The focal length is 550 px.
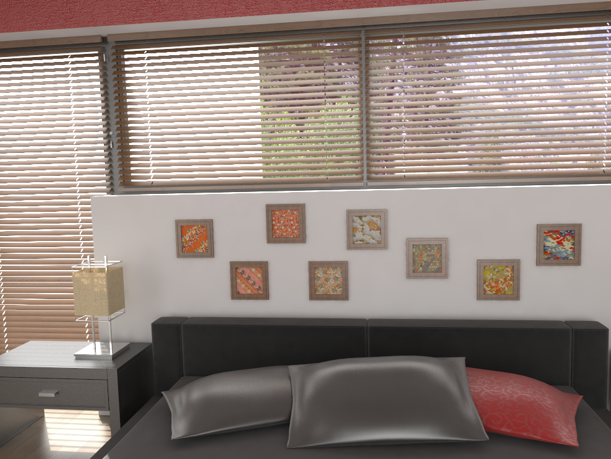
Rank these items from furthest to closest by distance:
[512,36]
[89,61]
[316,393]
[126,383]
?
[89,61] → [512,36] → [126,383] → [316,393]

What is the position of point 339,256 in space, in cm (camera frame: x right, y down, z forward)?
(17, 14, 277)

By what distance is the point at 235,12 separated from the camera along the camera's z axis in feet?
9.24

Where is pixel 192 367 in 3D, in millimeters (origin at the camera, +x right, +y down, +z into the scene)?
(-566, 685, 2732)

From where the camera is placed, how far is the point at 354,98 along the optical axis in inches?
117

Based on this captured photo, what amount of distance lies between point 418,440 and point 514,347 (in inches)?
32.8

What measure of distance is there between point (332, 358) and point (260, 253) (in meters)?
0.64

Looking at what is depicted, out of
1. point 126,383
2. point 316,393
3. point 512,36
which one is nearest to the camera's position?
point 316,393

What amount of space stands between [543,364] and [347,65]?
70.2 inches

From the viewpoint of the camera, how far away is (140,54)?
3148mm

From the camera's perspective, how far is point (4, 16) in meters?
2.98

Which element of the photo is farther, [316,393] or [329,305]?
[329,305]

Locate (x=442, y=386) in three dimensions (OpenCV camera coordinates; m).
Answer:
(0.51, 0.58, 2.05)

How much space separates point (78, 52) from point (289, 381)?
7.45 ft

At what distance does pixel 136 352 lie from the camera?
2.75 meters

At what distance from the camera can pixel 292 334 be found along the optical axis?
2.65 metres

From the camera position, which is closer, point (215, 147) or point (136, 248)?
point (136, 248)

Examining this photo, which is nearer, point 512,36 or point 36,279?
point 512,36

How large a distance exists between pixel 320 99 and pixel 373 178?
0.52m

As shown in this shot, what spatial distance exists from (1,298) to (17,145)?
0.93m

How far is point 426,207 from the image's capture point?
2689 mm

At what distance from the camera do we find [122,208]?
9.50 ft

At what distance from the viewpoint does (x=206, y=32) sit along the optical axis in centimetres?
300
